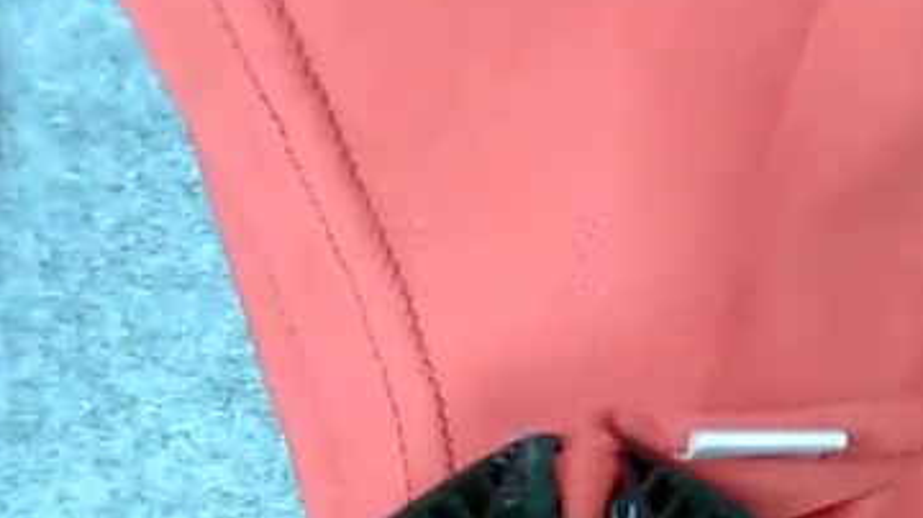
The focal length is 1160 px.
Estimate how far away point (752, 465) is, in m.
0.149
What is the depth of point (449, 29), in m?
0.141
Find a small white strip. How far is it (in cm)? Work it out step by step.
Pixel: (765, 442)
Edges: (688, 444), (847, 444)
Size in pixels = 847 − 688 = 159 px
True size ≈ 2.0 cm
Distance from the camera = focal length × true size ÷ size in pixels = 1160 × 2.0 ÷ 159 = 14.6 cm
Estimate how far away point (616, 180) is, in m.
0.145
